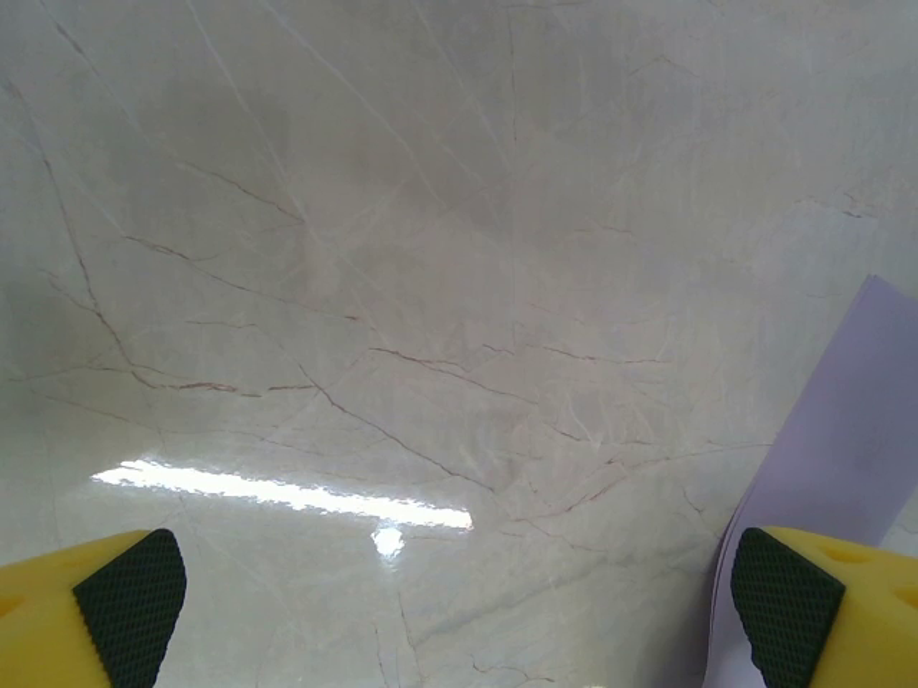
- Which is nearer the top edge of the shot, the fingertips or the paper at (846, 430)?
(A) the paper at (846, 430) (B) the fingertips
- A
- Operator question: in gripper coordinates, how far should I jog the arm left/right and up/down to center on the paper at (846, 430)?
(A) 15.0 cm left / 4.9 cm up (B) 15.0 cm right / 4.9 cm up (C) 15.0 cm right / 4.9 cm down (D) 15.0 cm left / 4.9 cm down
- C
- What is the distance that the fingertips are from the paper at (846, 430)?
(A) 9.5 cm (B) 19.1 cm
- B
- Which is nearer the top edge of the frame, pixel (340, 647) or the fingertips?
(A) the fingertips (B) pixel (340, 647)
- A
